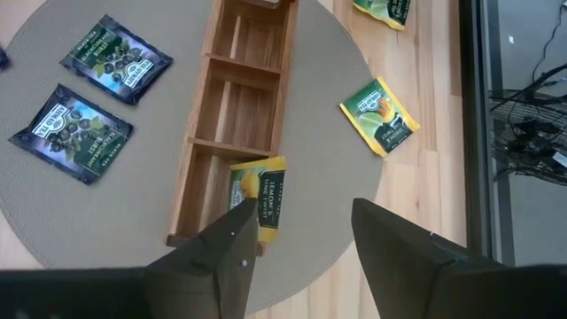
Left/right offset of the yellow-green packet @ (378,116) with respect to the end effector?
Around 0.10 m right.

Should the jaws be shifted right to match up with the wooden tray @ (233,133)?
No

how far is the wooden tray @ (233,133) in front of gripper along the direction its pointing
Around 0.18 m forward.

